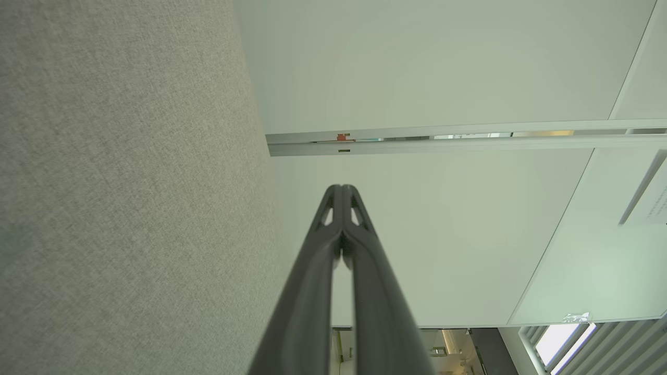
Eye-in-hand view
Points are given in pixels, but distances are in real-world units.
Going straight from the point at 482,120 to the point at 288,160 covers 57.3cm.
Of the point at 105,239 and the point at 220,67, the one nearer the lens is the point at 105,239.
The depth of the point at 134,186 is 16.7cm.
